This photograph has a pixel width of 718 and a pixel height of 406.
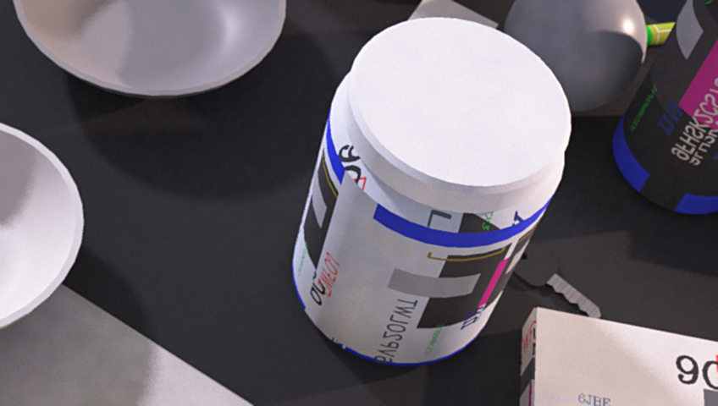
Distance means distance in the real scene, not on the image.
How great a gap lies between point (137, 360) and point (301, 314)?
69 millimetres

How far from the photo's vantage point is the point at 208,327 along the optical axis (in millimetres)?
506

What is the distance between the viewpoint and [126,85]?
1.836ft

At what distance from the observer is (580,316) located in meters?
0.521

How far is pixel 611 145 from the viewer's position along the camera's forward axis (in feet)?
1.980

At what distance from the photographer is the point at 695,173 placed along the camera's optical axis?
55.7 cm

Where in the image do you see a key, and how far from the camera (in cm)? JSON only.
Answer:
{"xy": [544, 274], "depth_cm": 54.9}

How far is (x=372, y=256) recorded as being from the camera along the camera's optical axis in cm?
45.2

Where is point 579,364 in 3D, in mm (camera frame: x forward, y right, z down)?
(507, 89, 65)

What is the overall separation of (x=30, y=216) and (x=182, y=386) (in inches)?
3.73

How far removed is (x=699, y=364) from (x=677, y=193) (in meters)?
0.088

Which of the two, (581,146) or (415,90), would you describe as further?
(581,146)

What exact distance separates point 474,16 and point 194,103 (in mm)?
136

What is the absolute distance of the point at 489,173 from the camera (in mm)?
420

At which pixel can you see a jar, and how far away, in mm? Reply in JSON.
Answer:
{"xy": [428, 189], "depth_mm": 417}

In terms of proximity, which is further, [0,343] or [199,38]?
[199,38]

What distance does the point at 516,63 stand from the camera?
452 millimetres

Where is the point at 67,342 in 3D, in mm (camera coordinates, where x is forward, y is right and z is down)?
(492, -114, 55)
